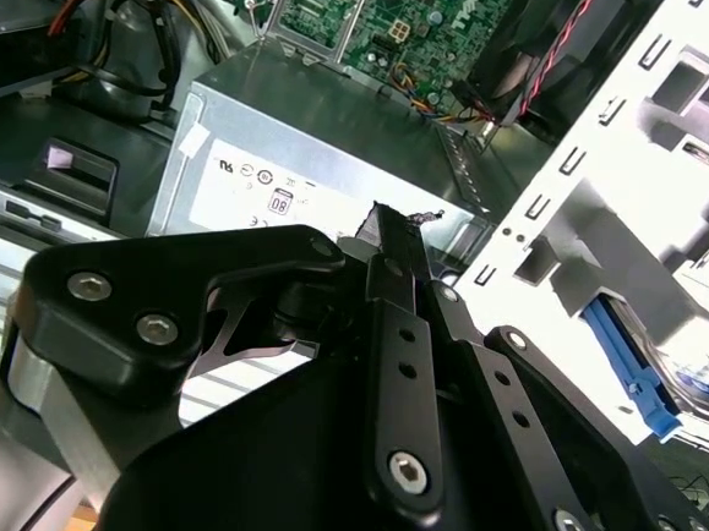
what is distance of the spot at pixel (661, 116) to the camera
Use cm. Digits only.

33.9

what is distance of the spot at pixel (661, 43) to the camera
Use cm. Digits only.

16.4

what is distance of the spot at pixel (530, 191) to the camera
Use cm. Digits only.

19.3

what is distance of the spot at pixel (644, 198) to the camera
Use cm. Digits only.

37.2

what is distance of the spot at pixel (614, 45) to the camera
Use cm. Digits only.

17.2

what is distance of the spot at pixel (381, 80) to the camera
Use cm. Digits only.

32.0

